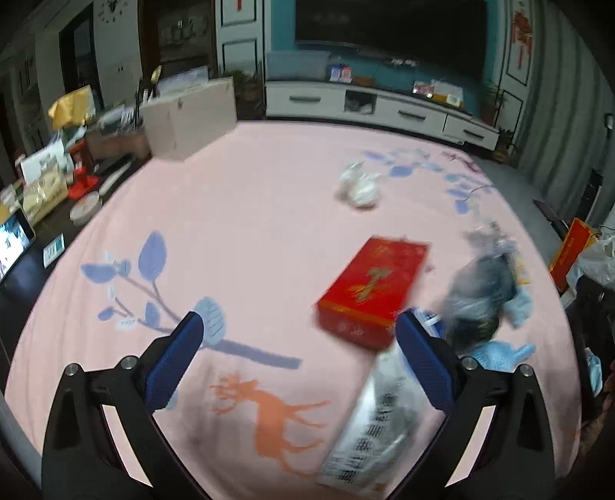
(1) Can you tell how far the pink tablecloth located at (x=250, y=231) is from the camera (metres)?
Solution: approximately 0.232 metres
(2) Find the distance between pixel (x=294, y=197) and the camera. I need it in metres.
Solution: approximately 0.275 metres
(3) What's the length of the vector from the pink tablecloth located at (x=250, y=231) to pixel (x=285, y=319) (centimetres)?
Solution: approximately 10.1 centimetres
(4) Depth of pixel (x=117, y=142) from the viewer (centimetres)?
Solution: approximately 36.4 centimetres
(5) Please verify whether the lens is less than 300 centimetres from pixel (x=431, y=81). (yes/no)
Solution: yes
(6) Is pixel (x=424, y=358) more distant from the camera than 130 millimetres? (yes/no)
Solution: no
